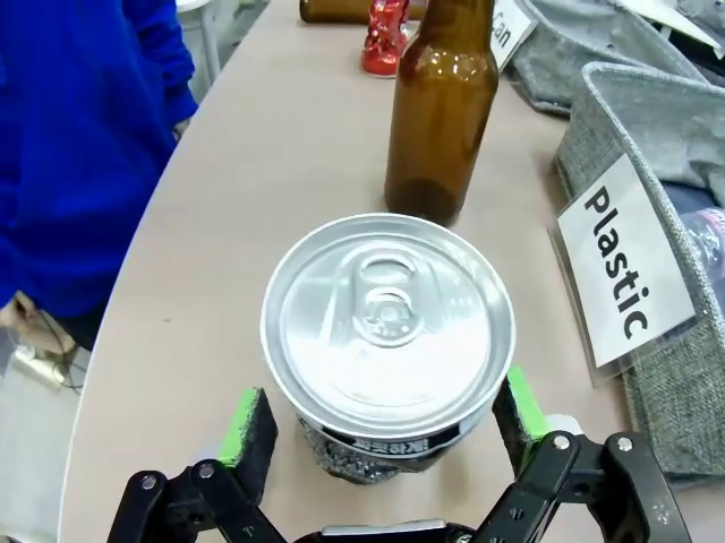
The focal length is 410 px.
Q: What's the depth of the brown bottle @ (x=441, y=113) in this frame (centimeters)?
A: 19.1
Q: camera to the spot at pixel (x=180, y=397) distance pls
I need it in centimeters.
A: 19.6
Q: closest to cam between the spot at pixel (x=506, y=431) and the upright black can @ (x=389, y=328)?
A: upright black can @ (x=389, y=328)
Q: camera to the spot at pixel (x=107, y=471) distance pls
I need it in centimeters.
A: 16.8
Q: what depth is the spot at pixel (x=585, y=136) at
I need it in centimeters.
A: 24.5
